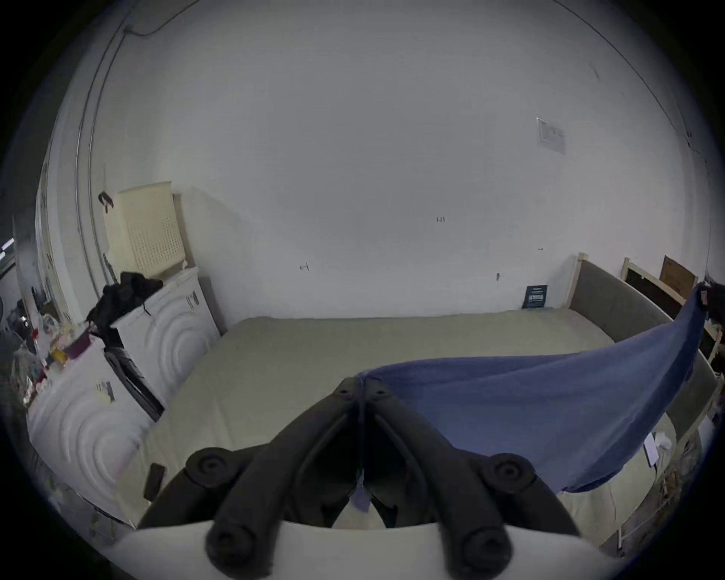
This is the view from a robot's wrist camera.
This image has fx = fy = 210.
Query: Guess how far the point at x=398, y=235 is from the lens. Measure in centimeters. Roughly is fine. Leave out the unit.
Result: 93
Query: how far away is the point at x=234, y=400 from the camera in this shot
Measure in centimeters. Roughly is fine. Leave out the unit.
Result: 60
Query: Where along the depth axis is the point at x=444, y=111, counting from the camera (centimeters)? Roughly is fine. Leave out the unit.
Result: 67
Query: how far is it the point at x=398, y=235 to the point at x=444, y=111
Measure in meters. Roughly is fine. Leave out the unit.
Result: 0.62
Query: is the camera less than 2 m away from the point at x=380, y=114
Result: Yes.
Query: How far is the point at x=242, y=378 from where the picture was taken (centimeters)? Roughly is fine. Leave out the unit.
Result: 70
